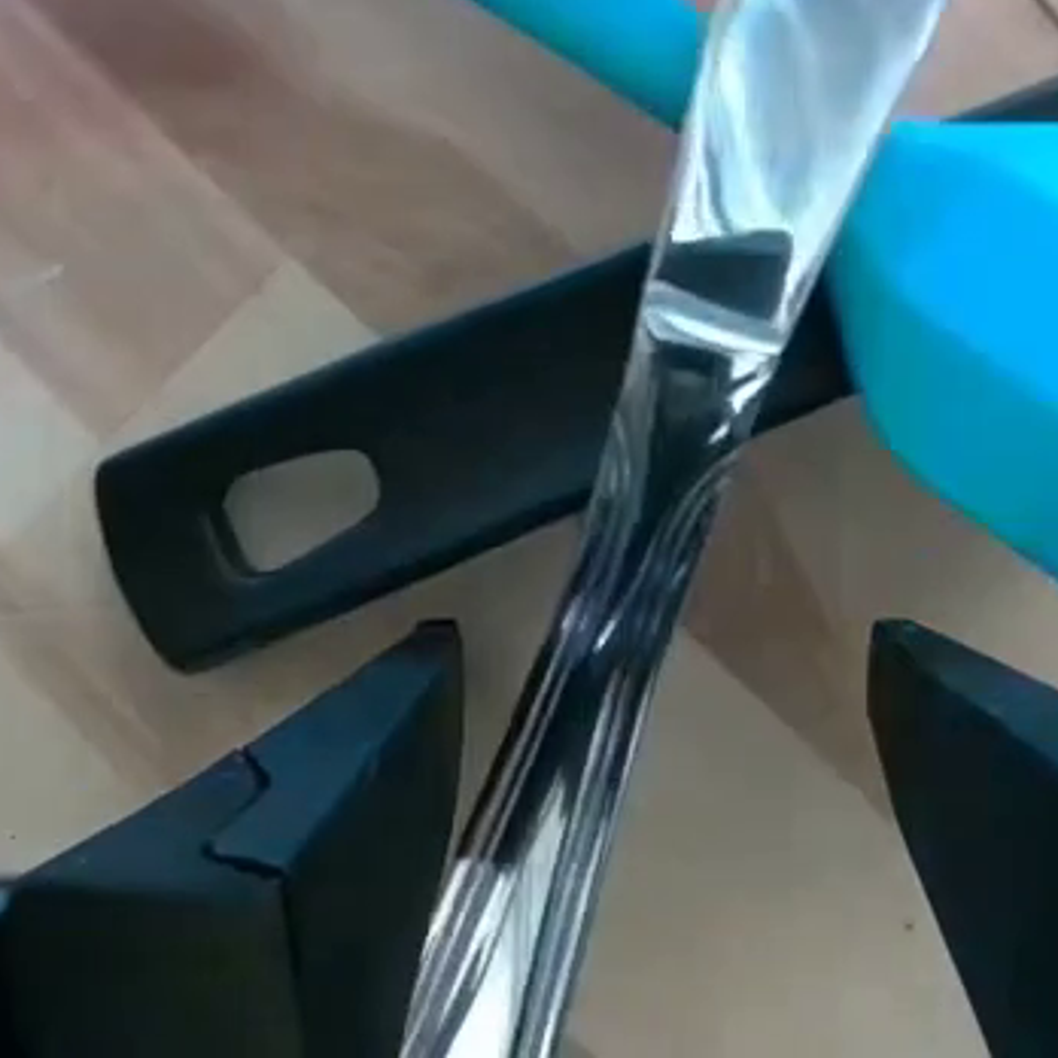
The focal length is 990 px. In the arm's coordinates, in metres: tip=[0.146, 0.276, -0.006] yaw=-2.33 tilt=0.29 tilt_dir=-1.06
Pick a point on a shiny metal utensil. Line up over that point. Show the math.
Shiny metal utensil: at (676, 421)
Where the gripper would land: (686, 662)
Gap right in the picture ~ -0.005 m
Gap up in the picture ~ 0.027 m
Picture right, in the arm's axes = (cos(yaw), sin(yaw)) = (cos(-2.33), sin(-2.33)) = (-0.688, -0.725)
Picture up, in the arm's axes = (-sin(yaw), cos(yaw)) = (0.725, -0.688)
Move = gap right * picture right + gap up * picture up = -0.005 * (-0.688, -0.725) + 0.027 * (0.725, -0.688) = (0.023, -0.015) m
Target = tip + move = (0.146, 0.276) + (0.023, -0.015) = (0.169, 0.261) m
Distance to move = sqrt(0.023**2 + (-0.015)**2) = 0.027 m
Lined up before moving (within 0.02 m)? 0.027 >= 0.02, so no
